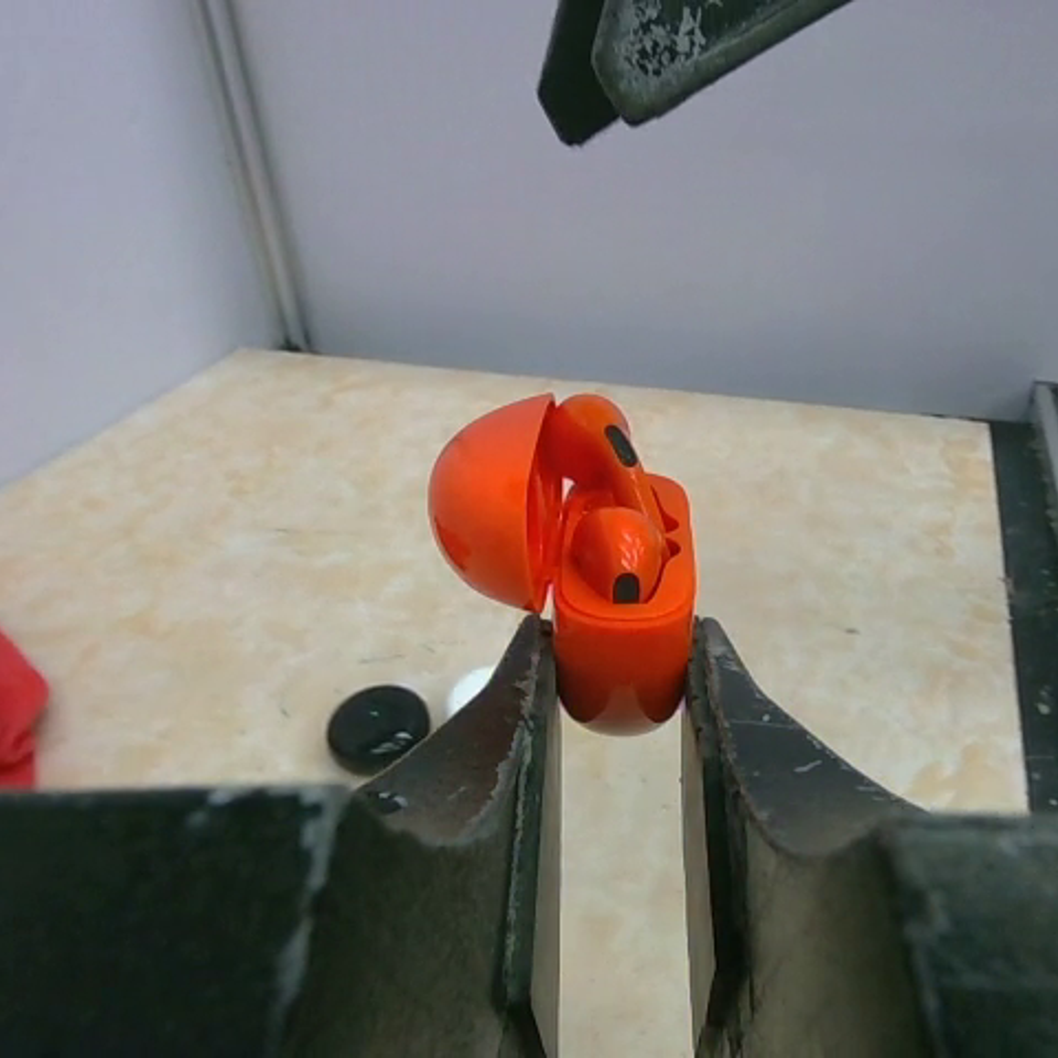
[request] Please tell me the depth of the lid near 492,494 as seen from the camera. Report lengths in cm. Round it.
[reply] approximately 11 centimetres
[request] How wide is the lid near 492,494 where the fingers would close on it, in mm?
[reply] approximately 18 millimetres
